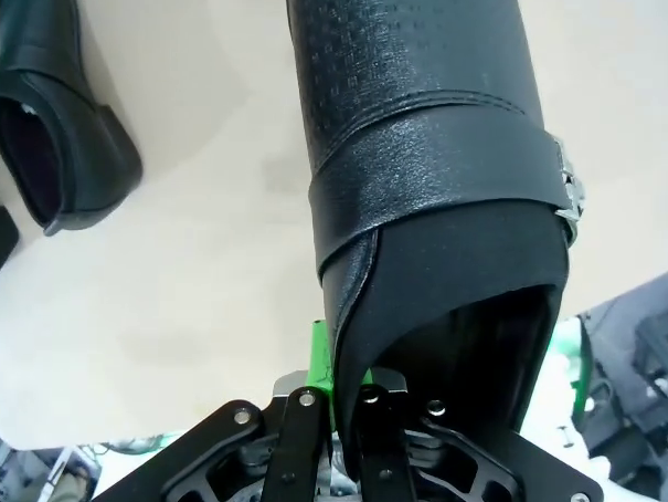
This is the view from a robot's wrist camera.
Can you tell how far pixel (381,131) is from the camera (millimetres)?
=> Roughly 84 millimetres from the viewpoint.
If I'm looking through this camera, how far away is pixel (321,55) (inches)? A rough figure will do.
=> It's 4 inches away.
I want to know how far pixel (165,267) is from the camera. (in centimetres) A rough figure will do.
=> About 35 centimetres from the camera.
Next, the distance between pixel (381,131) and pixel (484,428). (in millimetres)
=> Estimated: 75 millimetres.
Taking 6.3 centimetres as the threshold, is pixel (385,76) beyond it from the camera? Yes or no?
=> Yes
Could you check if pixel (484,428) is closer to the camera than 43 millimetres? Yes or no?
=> No
